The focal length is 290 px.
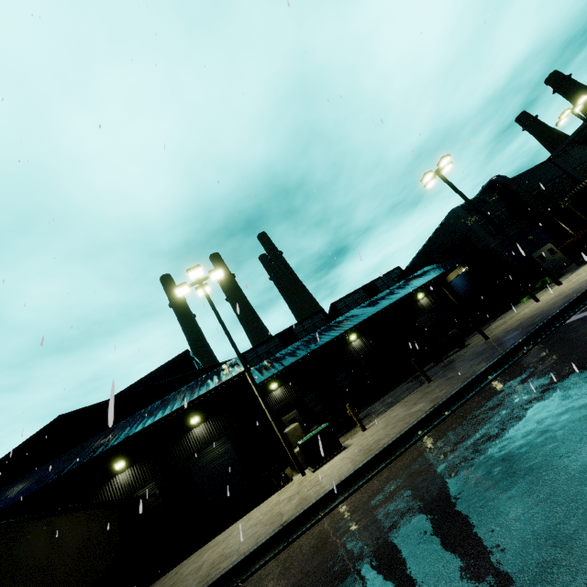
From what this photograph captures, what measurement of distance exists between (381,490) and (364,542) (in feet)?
5.49

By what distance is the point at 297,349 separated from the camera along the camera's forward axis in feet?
84.5

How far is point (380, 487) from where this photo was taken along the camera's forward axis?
20.3 ft

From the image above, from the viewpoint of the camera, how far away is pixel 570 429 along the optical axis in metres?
3.91

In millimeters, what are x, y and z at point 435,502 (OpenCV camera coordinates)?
(2092, 3080, 4332)

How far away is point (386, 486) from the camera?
6027 mm

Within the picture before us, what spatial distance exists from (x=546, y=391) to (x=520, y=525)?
3.55 m

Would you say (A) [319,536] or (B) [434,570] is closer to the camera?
(B) [434,570]

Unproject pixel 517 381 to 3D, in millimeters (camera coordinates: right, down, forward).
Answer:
(5336, 2084, 6984)

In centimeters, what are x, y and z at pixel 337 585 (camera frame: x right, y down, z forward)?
(58, 392, 394)

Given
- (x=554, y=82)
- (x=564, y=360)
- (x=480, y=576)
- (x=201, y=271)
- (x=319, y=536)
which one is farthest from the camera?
(x=554, y=82)

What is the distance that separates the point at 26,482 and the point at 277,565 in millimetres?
17791

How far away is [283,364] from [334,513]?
16.7 m

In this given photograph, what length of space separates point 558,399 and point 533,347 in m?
4.81

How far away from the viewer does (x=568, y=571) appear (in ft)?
7.38

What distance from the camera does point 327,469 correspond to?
9.66m

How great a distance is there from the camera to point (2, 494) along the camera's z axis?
15781 millimetres

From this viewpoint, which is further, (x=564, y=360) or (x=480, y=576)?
(x=564, y=360)

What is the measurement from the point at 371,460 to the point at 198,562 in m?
6.29

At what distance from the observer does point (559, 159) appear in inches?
1325

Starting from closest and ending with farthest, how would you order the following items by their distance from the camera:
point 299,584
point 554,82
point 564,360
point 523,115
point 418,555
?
1. point 418,555
2. point 299,584
3. point 564,360
4. point 554,82
5. point 523,115

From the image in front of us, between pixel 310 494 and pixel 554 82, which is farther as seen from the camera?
pixel 554 82

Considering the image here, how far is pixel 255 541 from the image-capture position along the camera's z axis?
7.14m
